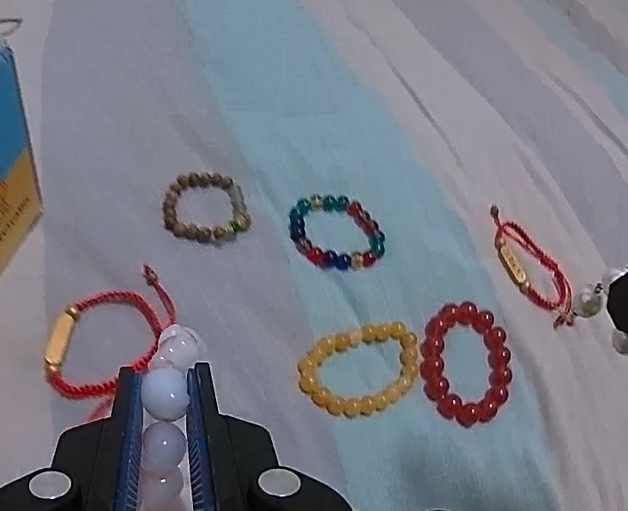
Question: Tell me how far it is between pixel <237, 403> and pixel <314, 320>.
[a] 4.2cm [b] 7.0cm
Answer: [b] 7.0cm

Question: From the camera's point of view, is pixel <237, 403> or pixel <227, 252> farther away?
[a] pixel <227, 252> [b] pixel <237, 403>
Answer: [a] pixel <227, 252>

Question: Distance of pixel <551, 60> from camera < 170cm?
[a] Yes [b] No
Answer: [a] Yes

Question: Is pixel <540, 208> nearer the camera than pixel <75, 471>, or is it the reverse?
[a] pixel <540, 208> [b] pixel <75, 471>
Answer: [b] pixel <75, 471>

